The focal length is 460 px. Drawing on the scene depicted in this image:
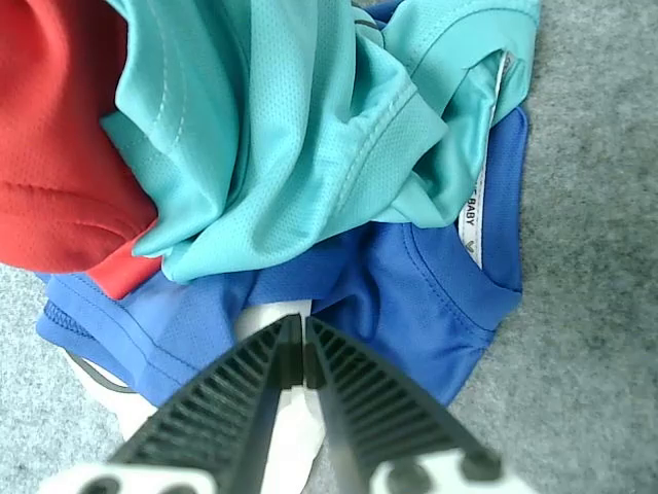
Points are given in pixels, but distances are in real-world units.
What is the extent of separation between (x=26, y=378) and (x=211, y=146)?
0.245m

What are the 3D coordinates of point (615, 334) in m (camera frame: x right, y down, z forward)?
(0.122, 0.037, 0.197)

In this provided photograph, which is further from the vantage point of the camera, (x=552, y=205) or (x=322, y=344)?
(x=552, y=205)

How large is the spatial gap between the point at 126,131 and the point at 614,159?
0.651 ft

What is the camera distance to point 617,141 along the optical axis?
0.206 meters

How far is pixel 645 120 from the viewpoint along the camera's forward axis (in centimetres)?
20.3

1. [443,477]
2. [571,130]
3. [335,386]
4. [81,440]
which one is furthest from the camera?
[81,440]

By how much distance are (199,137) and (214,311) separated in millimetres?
58

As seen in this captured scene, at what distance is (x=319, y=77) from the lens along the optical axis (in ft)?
0.488

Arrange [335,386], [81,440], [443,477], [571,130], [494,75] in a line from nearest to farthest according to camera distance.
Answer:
[443,477]
[335,386]
[494,75]
[571,130]
[81,440]

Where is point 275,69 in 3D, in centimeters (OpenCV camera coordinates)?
(-1.5, -5.3, 13.8)

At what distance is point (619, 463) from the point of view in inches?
7.51

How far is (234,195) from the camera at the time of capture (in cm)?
14.7

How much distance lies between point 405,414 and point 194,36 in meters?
0.112

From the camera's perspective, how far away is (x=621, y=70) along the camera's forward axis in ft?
0.683

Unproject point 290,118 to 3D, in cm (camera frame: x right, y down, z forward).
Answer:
(-1.1, -3.9, 14.0)

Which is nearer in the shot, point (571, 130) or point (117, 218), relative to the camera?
point (117, 218)

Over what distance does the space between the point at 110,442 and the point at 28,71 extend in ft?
0.730

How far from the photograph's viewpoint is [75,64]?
11.9 centimetres

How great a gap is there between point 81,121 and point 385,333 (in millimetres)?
153

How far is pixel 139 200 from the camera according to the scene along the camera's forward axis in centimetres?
16.1

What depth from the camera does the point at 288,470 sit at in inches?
8.40

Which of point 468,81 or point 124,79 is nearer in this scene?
point 124,79
